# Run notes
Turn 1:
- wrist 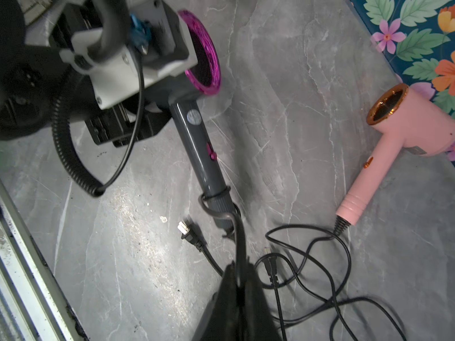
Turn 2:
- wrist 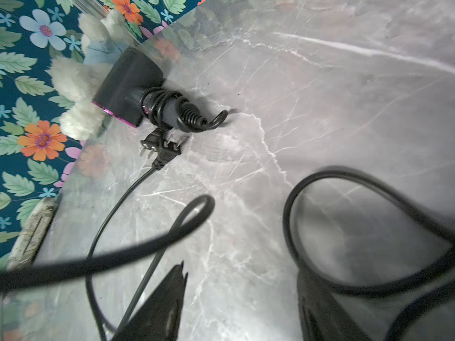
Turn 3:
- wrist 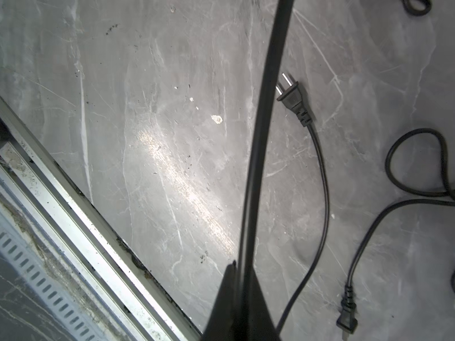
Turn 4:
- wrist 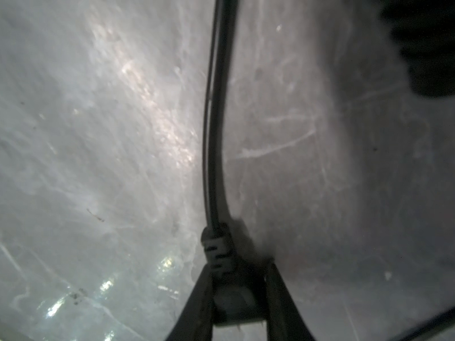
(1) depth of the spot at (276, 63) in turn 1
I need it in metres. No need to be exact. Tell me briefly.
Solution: 0.37 meters from the camera.
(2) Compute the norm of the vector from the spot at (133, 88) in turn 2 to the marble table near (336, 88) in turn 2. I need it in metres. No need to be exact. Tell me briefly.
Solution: About 0.30 meters, straight-line.
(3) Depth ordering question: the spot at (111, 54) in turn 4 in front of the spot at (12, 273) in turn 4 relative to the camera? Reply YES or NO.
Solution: YES
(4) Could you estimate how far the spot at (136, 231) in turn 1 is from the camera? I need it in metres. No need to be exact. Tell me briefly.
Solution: Depth: 0.34 meters.
